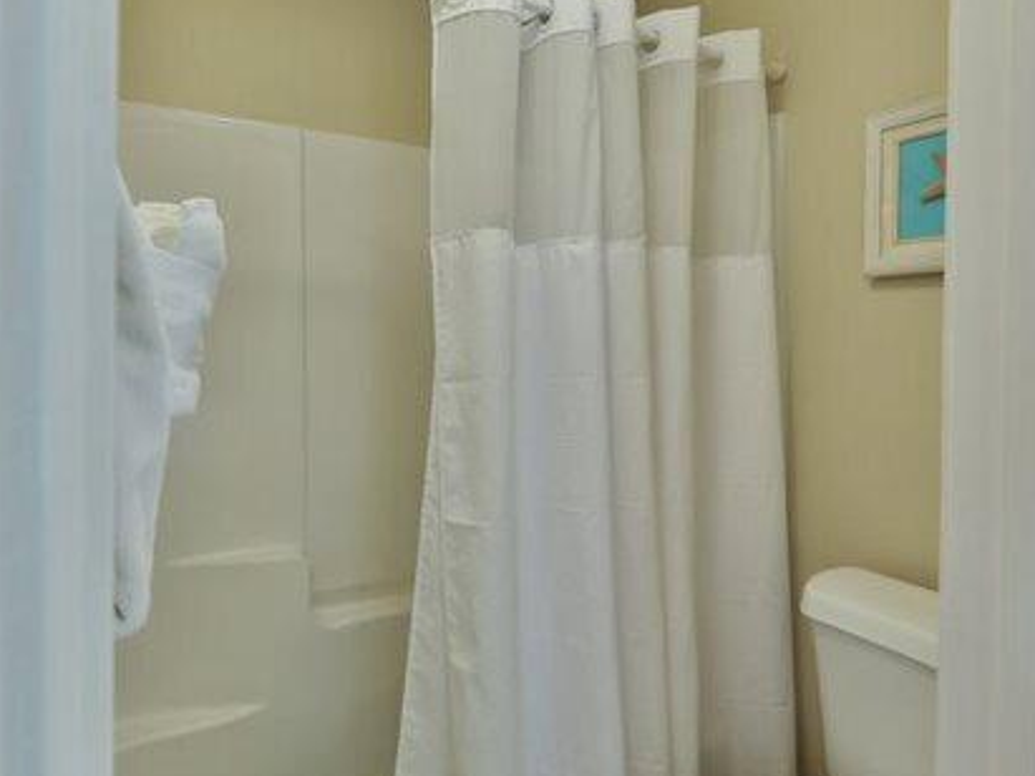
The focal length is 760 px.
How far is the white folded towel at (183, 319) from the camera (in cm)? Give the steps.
Edge pixels: (156, 201), (191, 414)
Actual span ≈ 20.7 cm
Span in pixels = √((191 - 156)² + (414 - 201)²) = 216 px
Depth = focal length · actual span / span in pixels = 760 · 20.7 / 216 = 72.8 cm
